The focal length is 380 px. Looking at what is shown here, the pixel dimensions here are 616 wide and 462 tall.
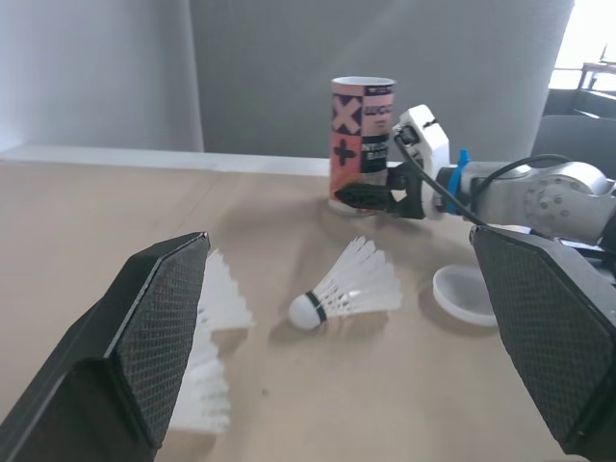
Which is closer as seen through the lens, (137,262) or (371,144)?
(137,262)

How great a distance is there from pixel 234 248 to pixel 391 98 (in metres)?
0.231

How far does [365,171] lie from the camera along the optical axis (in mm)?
423

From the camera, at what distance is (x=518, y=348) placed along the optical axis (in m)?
0.080

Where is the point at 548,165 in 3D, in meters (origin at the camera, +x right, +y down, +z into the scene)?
(0.219, -0.061, 0.344)

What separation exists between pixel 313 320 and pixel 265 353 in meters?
0.041

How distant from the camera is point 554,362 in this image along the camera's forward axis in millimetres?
68

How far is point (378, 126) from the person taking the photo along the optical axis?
0.411 m

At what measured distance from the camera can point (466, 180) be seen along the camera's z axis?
359 millimetres

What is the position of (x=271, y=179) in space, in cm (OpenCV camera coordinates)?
(-5.6, -7.7, 56.6)

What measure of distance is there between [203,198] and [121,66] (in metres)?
0.595

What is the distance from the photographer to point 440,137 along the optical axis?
38.4 centimetres

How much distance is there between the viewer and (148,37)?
3.068 ft

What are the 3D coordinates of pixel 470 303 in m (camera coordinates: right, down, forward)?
(0.129, 0.058, 0.303)

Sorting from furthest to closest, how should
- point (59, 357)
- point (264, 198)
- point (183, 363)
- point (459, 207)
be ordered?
point (264, 198), point (459, 207), point (183, 363), point (59, 357)

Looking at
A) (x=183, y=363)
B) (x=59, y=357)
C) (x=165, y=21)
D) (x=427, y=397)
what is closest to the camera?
(x=59, y=357)

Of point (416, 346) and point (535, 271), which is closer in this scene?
point (535, 271)

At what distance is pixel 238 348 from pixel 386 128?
0.282 metres

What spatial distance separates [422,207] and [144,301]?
0.354 metres

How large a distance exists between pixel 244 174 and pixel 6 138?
17.23 inches

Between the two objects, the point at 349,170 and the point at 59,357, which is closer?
the point at 59,357

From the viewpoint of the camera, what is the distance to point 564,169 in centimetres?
31.3

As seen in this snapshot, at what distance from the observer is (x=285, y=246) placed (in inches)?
15.67
